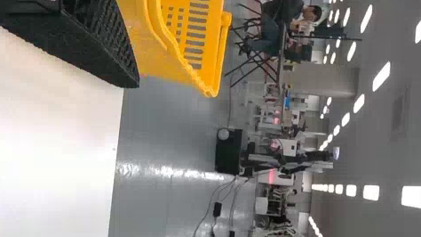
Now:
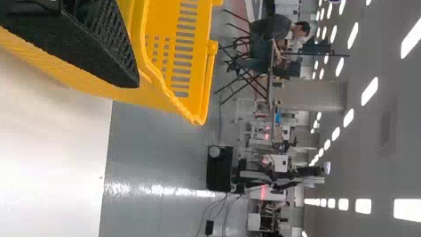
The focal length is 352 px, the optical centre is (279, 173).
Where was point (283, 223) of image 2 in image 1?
[291, 207]
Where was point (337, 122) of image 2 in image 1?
[347, 108]
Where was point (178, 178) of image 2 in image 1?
[187, 160]
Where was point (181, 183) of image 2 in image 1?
[190, 165]
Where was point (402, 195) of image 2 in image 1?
[411, 182]
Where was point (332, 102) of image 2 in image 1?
[343, 87]
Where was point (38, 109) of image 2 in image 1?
[54, 76]
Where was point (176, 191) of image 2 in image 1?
[185, 172]
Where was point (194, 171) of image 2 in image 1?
[203, 153]
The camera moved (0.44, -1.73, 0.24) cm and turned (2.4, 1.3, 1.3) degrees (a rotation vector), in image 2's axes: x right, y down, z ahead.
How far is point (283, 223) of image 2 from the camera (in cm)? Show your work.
Same point in image 1: (291, 207)
Lens distortion: small
Corrected for the turn = (291, 207) rotated by (-2.4, -1.3, -1.3) degrees = (284, 222)
Parallax in x = 284 - 283 = 1 px, too small to triangulate
Depth ≈ 887.3 cm
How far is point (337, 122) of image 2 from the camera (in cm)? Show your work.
Same point in image 1: (347, 108)
Lens distortion: small
Corrected for the turn = (347, 108) rotated by (-2.4, -1.3, -1.3) degrees = (337, 122)
Parallax in x = 337 - 337 = 0 px, too small to triangulate
Depth ≈ 840.3 cm
